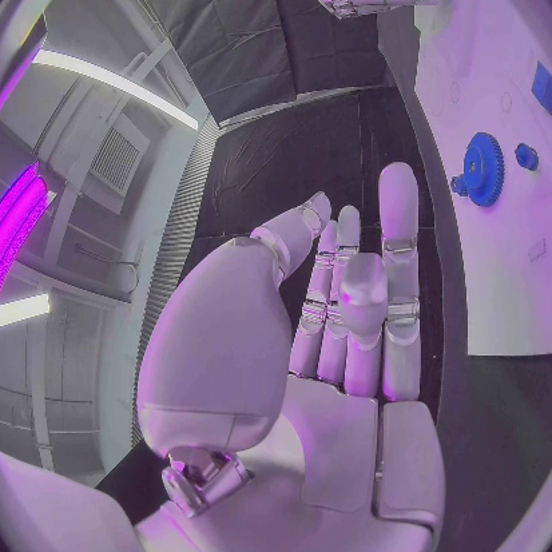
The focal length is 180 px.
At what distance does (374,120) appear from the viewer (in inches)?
30.70

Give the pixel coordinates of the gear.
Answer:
[483, 169]

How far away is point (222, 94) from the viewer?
98.1 cm

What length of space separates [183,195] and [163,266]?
469 millimetres

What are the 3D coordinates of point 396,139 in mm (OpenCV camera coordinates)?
(630, -577, 720)

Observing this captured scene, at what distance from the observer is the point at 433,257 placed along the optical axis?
582 mm

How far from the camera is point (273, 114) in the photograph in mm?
1040

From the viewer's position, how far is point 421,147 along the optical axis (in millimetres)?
244

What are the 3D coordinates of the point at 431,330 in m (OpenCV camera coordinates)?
(0.595, 0.172, 0.529)

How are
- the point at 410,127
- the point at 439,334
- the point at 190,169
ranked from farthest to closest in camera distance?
the point at 190,169
the point at 410,127
the point at 439,334

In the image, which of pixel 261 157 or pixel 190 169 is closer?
pixel 261 157

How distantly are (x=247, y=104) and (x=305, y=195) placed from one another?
2.529 feet

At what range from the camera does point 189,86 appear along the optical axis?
6.194 ft

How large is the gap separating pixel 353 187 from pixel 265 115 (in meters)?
0.777

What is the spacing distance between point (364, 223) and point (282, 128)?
704 mm

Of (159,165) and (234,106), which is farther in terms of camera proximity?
(159,165)

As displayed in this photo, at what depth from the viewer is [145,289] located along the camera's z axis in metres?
1.388

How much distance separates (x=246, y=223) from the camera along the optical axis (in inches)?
36.22
